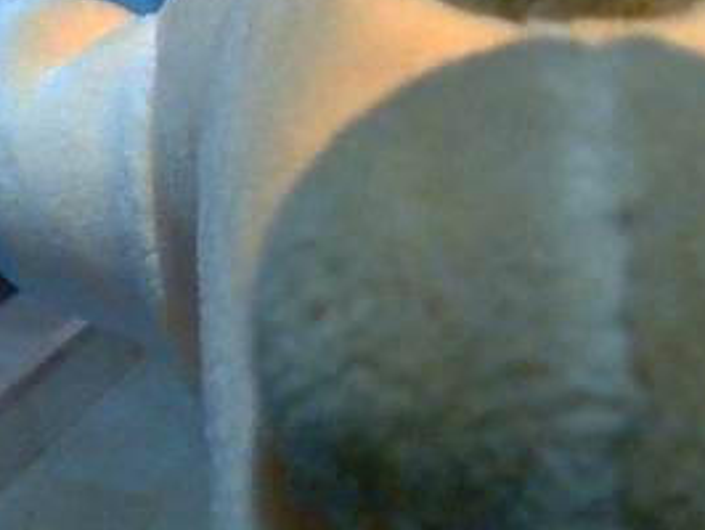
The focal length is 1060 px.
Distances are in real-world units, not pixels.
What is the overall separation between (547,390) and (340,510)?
16mm

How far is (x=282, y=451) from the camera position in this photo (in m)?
0.069

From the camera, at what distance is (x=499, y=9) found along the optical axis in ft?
0.236

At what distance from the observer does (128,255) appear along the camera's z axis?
12.2 cm

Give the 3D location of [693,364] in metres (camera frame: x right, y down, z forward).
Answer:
(0.020, 0.006, 0.062)

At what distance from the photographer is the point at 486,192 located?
0.213 feet

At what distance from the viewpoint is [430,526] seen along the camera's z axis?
6.3cm

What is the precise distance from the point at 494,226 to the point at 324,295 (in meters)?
0.012

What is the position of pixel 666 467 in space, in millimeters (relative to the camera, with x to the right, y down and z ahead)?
(18, 12, 61)

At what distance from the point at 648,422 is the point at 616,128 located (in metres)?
0.018

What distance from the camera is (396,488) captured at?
0.063 metres

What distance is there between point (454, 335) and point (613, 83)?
2.0cm

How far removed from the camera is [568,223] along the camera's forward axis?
0.062 m

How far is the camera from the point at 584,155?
0.064 metres

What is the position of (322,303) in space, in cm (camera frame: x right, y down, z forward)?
(-0.2, 0.2, 6.8)

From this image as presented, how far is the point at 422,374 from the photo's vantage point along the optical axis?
62mm

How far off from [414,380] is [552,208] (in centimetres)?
1.3
